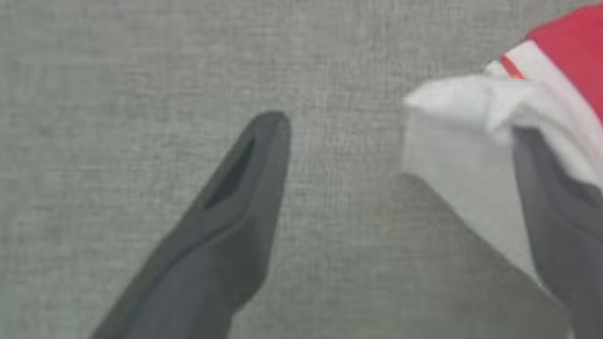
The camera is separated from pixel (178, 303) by 7 cm.
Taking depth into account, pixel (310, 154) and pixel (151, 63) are 6 cm apart.
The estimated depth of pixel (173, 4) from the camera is 19 cm.
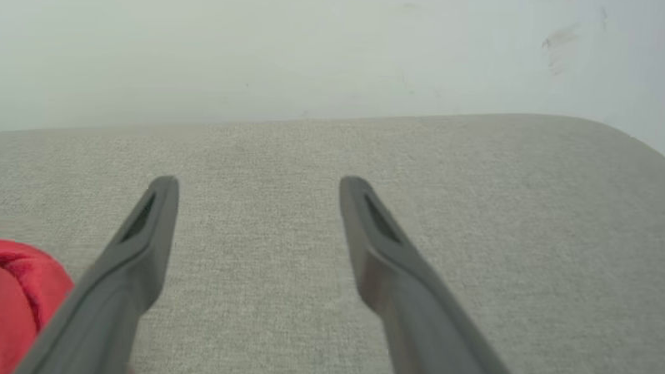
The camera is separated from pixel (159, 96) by 61 cm.
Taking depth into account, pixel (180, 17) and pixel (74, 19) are 16 cm apart.
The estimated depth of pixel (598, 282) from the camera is 28 cm.
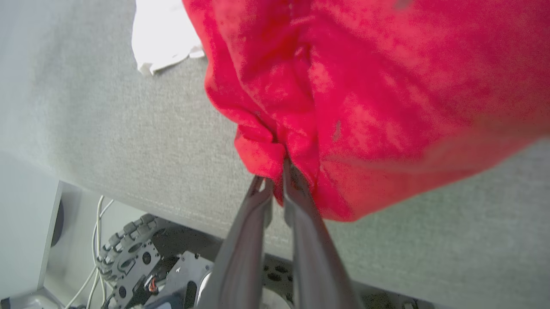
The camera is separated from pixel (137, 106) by 17 cm.
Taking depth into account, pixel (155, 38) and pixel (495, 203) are 24 cm apart.
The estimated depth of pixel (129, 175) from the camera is 19 cm.
